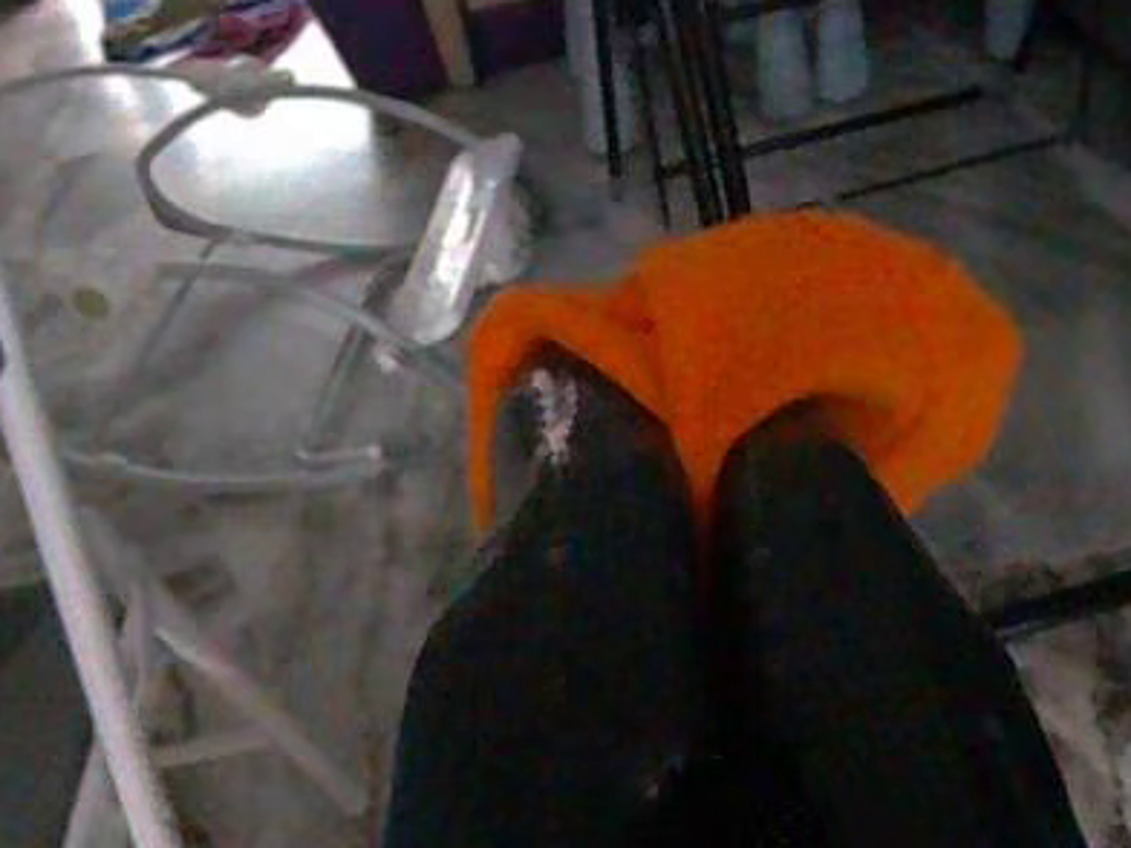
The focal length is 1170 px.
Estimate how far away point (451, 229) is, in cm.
115.3
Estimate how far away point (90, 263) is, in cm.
102.3
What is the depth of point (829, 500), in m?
0.071
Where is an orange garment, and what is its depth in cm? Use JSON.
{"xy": [777, 327], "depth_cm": 8.7}
